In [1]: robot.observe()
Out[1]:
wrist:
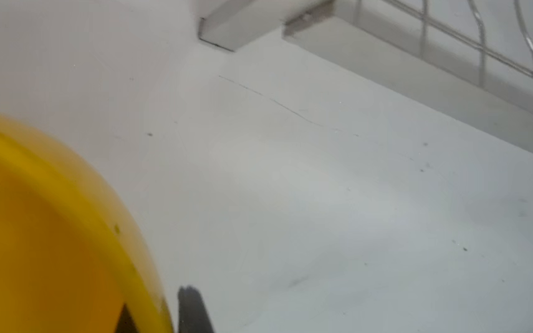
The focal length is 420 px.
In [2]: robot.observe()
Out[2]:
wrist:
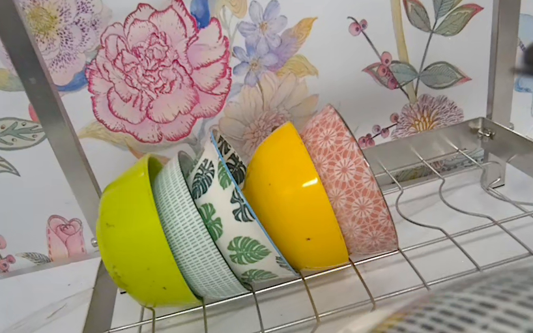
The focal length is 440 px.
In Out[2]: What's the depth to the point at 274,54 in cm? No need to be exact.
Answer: 49
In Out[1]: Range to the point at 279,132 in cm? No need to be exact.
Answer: 21
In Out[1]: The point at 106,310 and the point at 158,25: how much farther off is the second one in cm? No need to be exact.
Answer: 6
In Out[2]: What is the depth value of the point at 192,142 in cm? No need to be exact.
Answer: 51
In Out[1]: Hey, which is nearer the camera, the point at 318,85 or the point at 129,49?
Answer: point at 129,49
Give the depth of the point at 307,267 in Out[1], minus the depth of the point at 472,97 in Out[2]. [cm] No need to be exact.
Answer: -30
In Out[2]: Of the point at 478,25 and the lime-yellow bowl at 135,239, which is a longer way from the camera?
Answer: point at 478,25
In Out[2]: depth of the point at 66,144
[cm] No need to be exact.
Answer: 36
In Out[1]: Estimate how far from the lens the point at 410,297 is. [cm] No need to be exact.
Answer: 26
